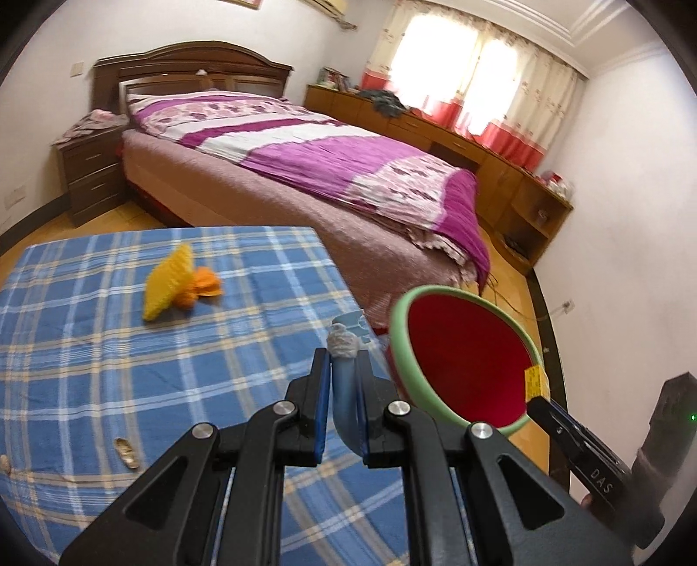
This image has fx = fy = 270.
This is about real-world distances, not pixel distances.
Based on this photo, what's the distance between point (x=275, y=66) and point (x=531, y=238)? The distance from point (x=275, y=66) to point (x=531, y=238) is 307.9 cm.
What margin of depth does point (x=531, y=238) have over point (x=324, y=255)? Taking point (x=324, y=255) as the reference, point (x=531, y=238) is farther away by 169.1 cm.
Estimate the distance from the camera to point (x=319, y=283). By my estimate, point (x=319, y=283) is 36.4 cm from the camera.
